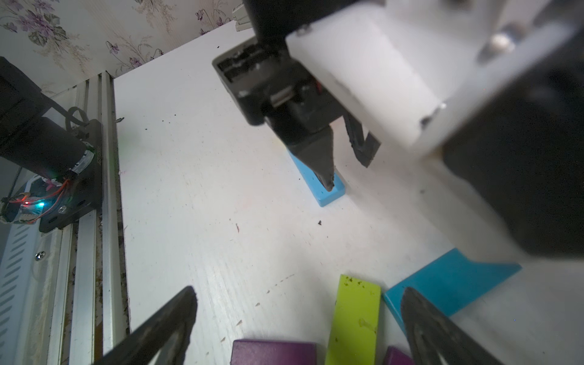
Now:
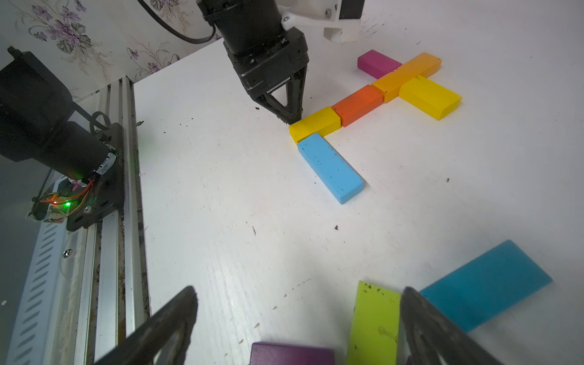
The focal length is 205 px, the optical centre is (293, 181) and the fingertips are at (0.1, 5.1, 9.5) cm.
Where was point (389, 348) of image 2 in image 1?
[368, 340]
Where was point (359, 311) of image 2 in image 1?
[340, 304]
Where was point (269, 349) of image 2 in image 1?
[250, 346]
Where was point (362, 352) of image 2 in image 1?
[343, 344]
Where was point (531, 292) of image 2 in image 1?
[503, 279]
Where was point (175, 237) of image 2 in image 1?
[157, 236]
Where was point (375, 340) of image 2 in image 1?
[356, 332]
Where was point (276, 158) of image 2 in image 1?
[261, 154]
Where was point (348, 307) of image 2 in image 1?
[330, 300]
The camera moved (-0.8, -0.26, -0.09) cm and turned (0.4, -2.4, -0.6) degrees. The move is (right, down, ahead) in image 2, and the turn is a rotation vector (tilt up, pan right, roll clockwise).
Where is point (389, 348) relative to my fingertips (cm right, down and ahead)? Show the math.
Match in image 1: (368, 340)
Lens distortion: small
Corrected for the turn = (368, 340) rotated by (-0.4, 2.4, 0.6) degrees = (377, 346)
Shift in x = 377 - 389 = -12 px
Pixels from centre = 377 - 293 = 84 px
Depth = (focal length * move right - pixels from centre * move ahead) / shift = (205 * (-0.8) - 84 * (-0.09)) / (-12) = (-164 - (-7.56)) / (-12) = -156.44 / (-12) = 13.0 cm
Right of the camera ~ 6.1 cm
Down from the camera ~ 9.9 cm
Offset = (right, down, depth) - fingertips = (6.1, 9.9, 13.0) - (0.1, 5.1, 9.5) = (6.0, 4.8, 3.5) cm
If I closed now, would that point be between the fingertips? no
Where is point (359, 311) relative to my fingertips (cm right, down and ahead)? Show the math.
Match in image 1: (340, 304)
Lens distortion: small
Corrected for the turn = (340, 304) rotated by (-0.4, 2.4, 0.6) degrees = (348, 308)
Shift in x = 348 - 359 = -11 px
Pixels from centre = 348 - 293 = 55 px
Depth = (focal length * move right - pixels from centre * move ahead) / shift = (205 * (-0.8) - 55 * (-0.09)) / (-11) = (-164 - (-4.95)) / (-11) = -159.05 / (-11) = 14.5 cm
Right of the camera ~ 4.7 cm
Down from the camera ~ 8.6 cm
Offset = (right, down, depth) - fingertips = (4.7, 8.6, 14.5) - (0.1, 5.1, 9.5) = (4.6, 3.5, 5.0) cm
If I closed now, would that point be between the fingertips? no
